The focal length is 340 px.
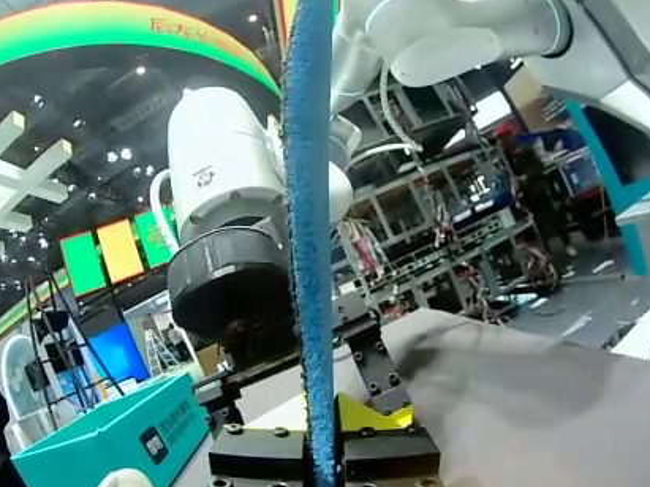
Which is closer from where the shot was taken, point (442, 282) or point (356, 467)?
point (356, 467)

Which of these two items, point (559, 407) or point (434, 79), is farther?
point (434, 79)

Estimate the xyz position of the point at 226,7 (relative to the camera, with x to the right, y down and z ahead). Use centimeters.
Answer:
(-152.7, -367.5, 405.7)

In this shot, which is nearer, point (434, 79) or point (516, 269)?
point (434, 79)

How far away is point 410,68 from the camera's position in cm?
34.5

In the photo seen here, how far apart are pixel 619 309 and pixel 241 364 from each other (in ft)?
7.300

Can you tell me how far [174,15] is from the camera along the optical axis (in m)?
3.738

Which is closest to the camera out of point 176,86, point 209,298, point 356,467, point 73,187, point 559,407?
point 356,467

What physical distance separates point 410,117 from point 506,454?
251.7 cm

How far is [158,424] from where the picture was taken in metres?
0.463

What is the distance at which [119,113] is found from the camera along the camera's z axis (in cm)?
462.6

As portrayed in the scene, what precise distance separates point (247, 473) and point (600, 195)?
13.878 ft

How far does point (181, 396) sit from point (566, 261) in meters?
3.644

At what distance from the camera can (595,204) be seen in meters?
2.957

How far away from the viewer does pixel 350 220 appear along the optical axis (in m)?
2.388

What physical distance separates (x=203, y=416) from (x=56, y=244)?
24.050ft

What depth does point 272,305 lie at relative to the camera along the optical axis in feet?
0.604

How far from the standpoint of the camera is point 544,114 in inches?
160.58

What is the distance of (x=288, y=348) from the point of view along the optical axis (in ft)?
0.684

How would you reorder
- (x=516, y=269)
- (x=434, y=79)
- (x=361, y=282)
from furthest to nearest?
1. (x=516, y=269)
2. (x=361, y=282)
3. (x=434, y=79)

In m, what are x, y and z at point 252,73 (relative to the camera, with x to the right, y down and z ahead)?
(-1.187, -2.772, 4.855)

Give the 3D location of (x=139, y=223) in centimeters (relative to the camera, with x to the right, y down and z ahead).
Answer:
(-391.6, -49.0, 633.3)

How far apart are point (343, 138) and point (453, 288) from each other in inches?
81.52
